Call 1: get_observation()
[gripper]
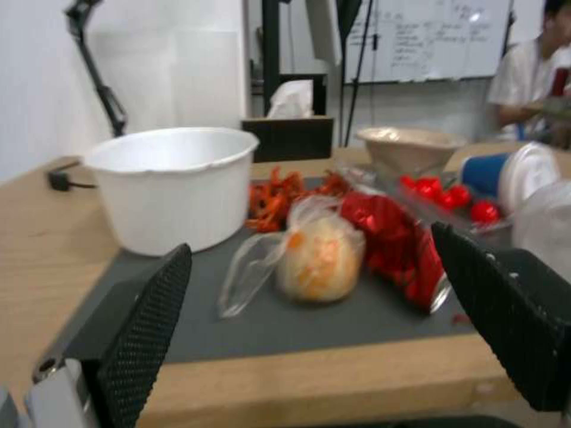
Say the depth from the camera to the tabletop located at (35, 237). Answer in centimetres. about 40.5 cm
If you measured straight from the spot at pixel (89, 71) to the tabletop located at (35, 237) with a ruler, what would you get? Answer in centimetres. about 33.6 cm
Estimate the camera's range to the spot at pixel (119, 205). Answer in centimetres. about 32.4 cm
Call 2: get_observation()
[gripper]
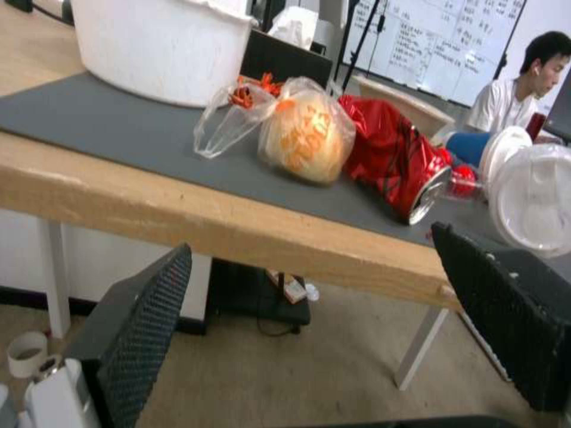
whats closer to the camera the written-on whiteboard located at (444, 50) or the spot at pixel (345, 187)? the spot at pixel (345, 187)
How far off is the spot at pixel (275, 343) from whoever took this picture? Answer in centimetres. about 110.9 cm
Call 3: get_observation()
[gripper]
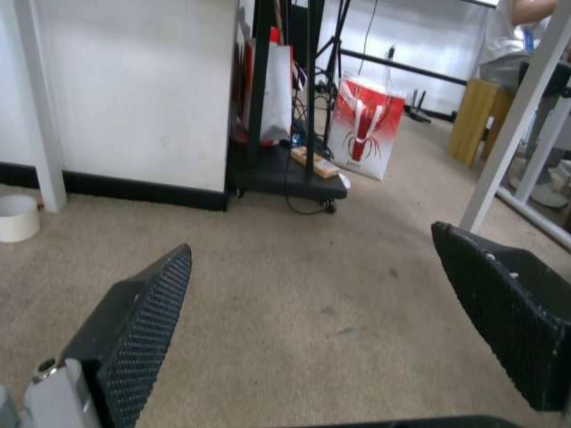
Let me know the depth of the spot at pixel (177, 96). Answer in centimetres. about 75.1 cm
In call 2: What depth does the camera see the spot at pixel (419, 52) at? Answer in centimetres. about 246.8 cm
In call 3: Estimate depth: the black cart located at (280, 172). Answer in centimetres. about 98.9 cm
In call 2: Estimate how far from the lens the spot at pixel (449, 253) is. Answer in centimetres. about 10.4 cm
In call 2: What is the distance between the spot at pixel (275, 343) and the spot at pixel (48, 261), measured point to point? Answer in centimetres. about 74.5 cm
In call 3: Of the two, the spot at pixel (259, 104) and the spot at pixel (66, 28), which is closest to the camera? the spot at pixel (66, 28)
